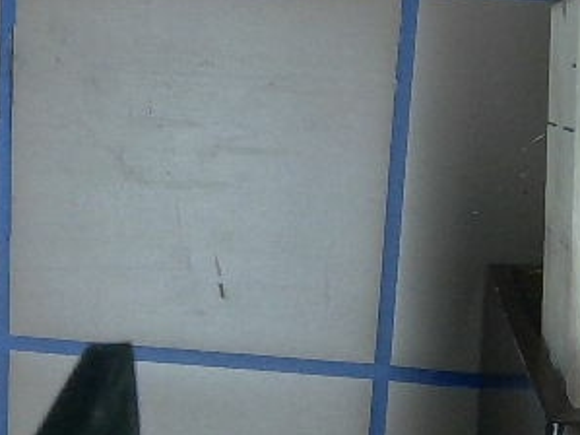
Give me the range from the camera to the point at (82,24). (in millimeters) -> 539
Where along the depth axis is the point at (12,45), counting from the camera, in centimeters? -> 54.7
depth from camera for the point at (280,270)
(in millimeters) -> 560
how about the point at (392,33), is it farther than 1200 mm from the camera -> No
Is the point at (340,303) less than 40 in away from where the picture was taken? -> Yes
